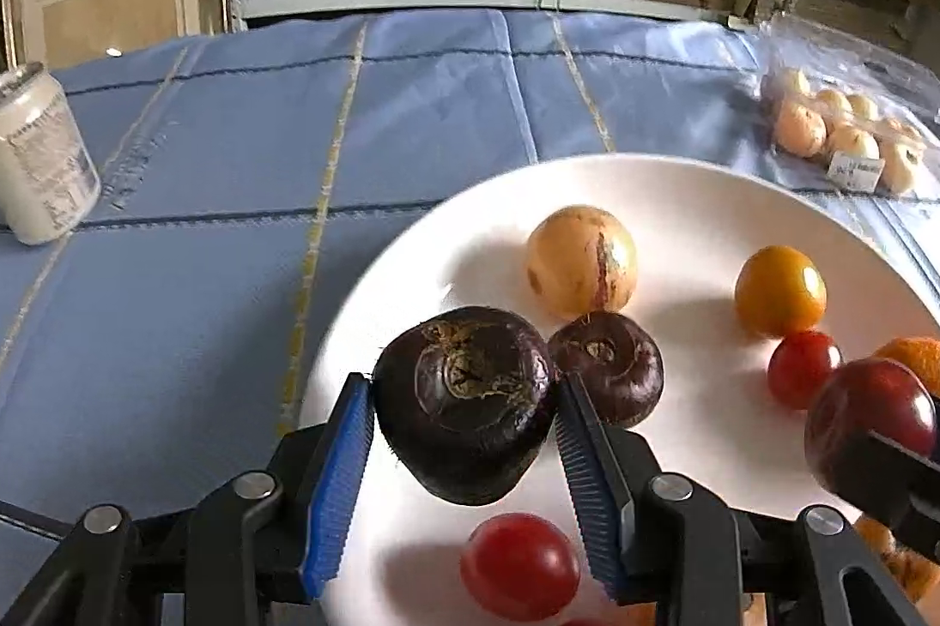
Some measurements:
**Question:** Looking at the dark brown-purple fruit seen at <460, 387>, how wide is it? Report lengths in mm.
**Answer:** 40mm

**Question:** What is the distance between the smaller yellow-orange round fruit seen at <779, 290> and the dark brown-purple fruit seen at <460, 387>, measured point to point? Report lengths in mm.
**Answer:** 135mm

